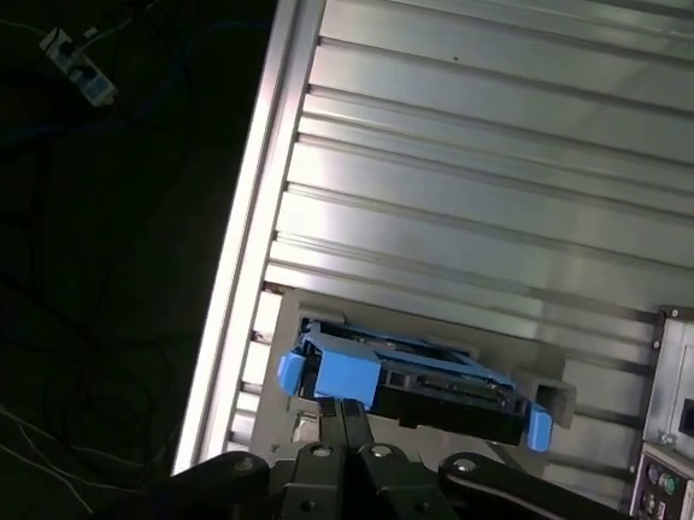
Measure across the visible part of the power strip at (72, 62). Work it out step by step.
True size ≈ 24.4 cm
Opposite edges: (47, 35), (111, 103)
Size in the image = √((111 − 47)² + (103 − 35)²) = 93 px
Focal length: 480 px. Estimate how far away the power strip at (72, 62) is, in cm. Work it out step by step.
Distance = focal length × true size ÷ size in the image = 480 × 24.4 ÷ 93 = 125.9 cm
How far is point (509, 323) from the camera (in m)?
0.362
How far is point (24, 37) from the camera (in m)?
1.223
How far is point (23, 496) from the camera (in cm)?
120.7
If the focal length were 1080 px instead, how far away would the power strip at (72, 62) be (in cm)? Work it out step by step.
Distance = focal length × true size ÷ size in the image = 1080 × 24.4 ÷ 93 = 283.4 cm
